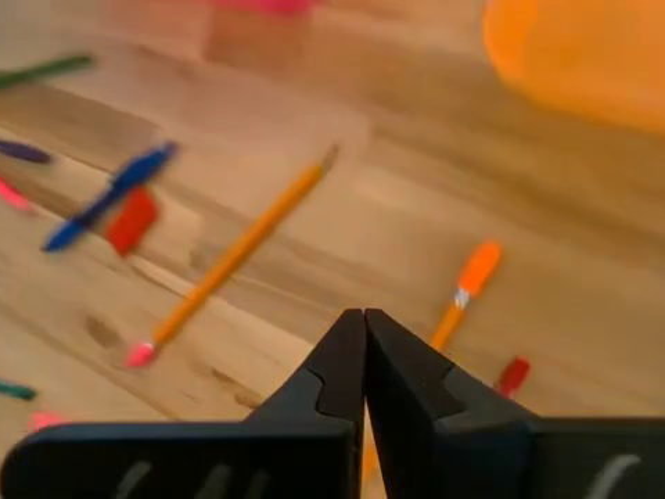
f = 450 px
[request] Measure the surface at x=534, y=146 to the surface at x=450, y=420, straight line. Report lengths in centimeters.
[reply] 17.9 cm
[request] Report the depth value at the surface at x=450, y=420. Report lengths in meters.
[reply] 0.058 m
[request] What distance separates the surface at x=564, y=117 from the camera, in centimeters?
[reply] 20.0 cm
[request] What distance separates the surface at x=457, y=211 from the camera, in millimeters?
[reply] 219 mm
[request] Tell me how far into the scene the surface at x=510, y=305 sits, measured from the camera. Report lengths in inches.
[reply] 8.4 in
